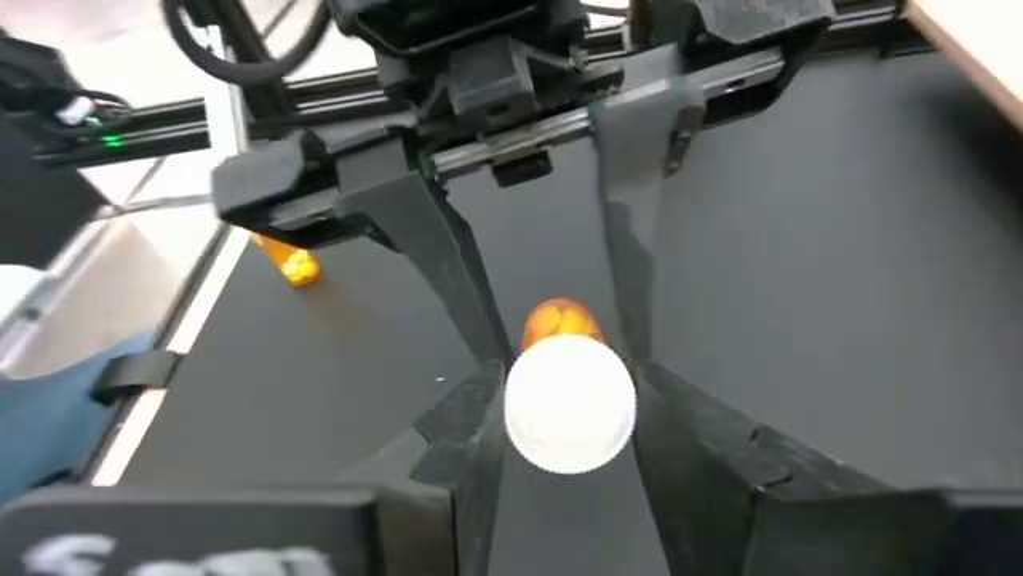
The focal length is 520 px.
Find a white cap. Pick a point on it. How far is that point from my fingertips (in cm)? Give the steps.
Where the fingertips would meet: pixel (563, 378), depth ~ 10.9 cm
White cap: pixel (569, 391), depth ~ 9.4 cm
Ahead = object depth - fingertip depth = 9.4 - 10.9 = -1.5 cm
Right of the fingertips ~ 0.0 cm
Down from the fingertips ~ 0.0 cm
Total distance = sqrt(ahead**2 + right**2 + down**2) = sqrt((-1.5)**2 + 0.0**2 + 0.0**2) = 1.5 cm
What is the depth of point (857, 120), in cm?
34.9
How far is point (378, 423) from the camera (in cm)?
27.4
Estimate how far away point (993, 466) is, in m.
0.207
